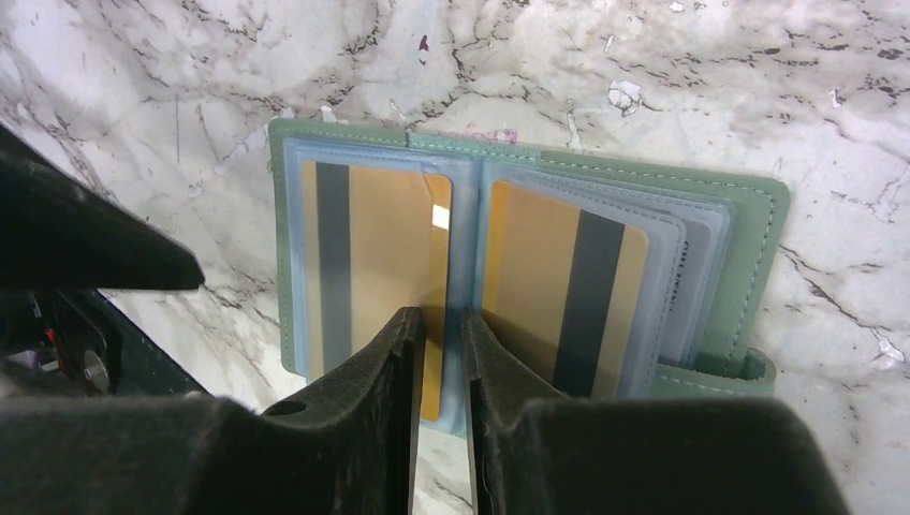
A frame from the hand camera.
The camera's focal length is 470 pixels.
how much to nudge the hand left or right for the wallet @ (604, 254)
Maybe 4.3cm right.

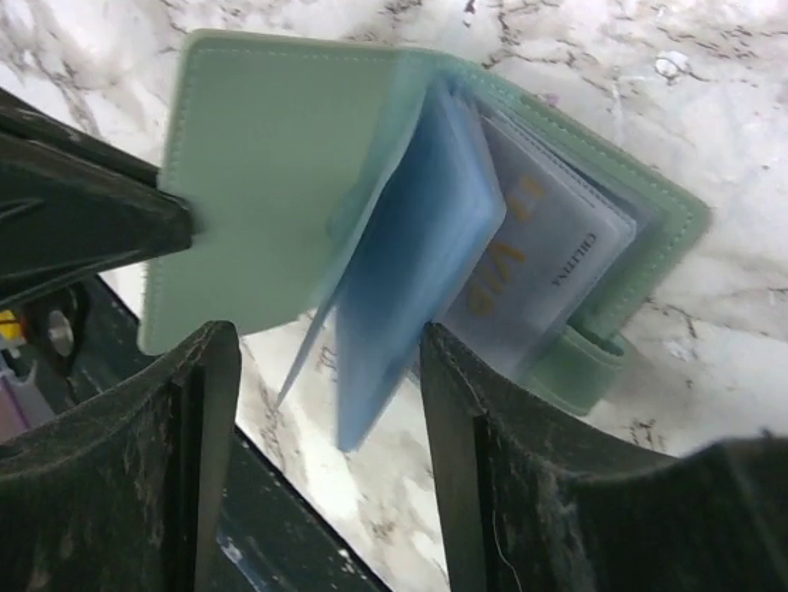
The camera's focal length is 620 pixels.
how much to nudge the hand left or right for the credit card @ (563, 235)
Maybe 6.0cm right.

